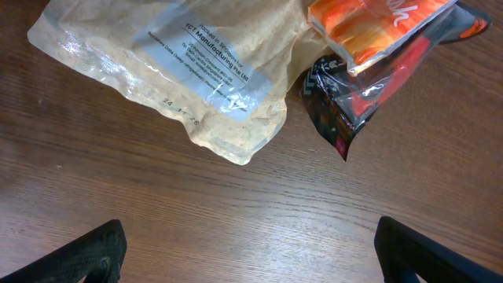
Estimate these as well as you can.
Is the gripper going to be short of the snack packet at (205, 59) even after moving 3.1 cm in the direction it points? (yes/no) Yes.
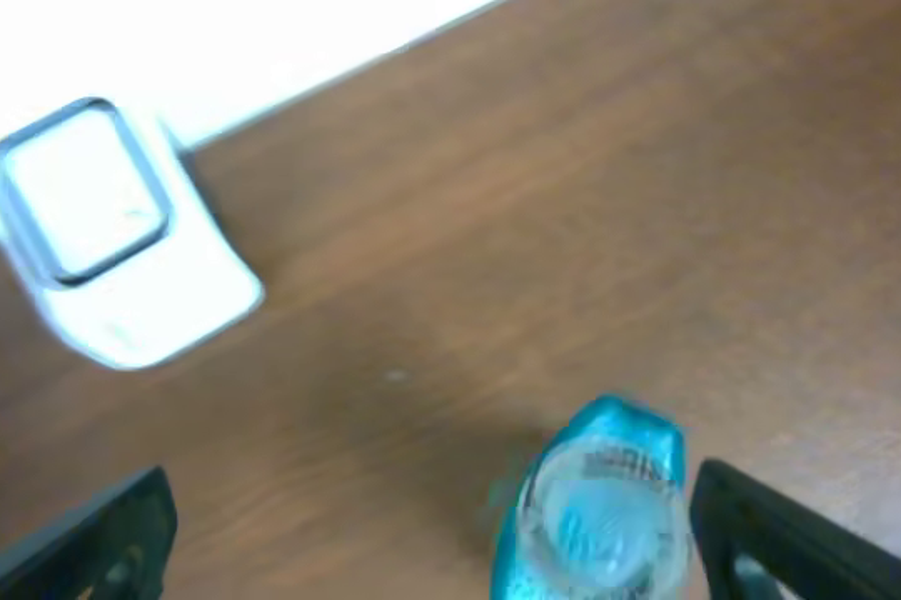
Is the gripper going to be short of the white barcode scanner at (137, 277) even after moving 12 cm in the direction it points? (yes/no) Yes.
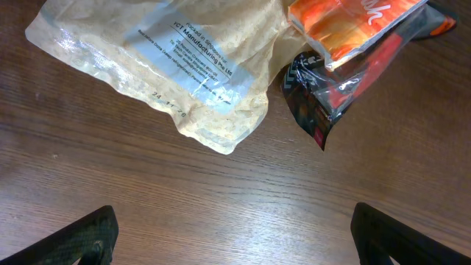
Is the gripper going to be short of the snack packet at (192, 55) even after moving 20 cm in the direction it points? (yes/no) No.
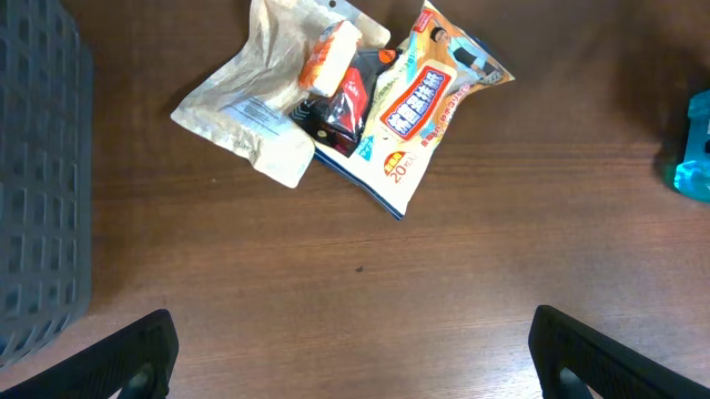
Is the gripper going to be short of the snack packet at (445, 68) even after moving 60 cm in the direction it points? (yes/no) No.
